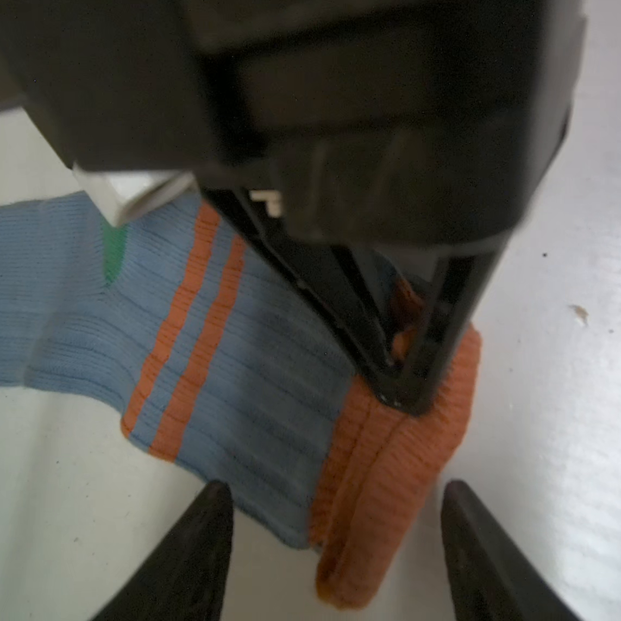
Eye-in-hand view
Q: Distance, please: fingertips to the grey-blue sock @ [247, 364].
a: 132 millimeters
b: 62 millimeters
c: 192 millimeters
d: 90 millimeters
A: b
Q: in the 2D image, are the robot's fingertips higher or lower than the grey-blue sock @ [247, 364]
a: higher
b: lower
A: b
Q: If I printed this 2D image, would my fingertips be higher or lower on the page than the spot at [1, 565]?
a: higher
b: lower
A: a
